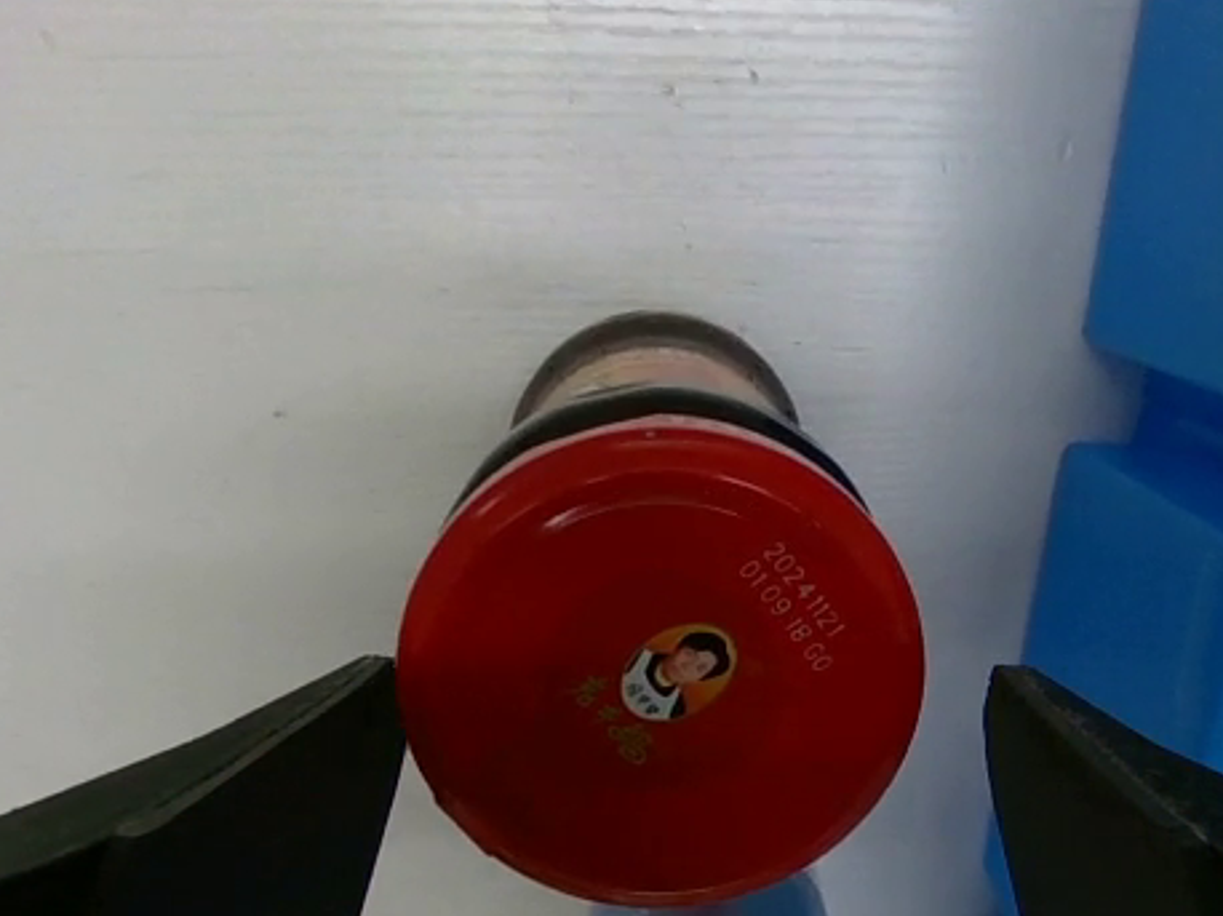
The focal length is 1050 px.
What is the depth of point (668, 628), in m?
0.124
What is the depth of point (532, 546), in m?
0.119
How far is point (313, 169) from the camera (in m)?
0.228
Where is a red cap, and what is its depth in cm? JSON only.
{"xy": [660, 658], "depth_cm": 12.5}
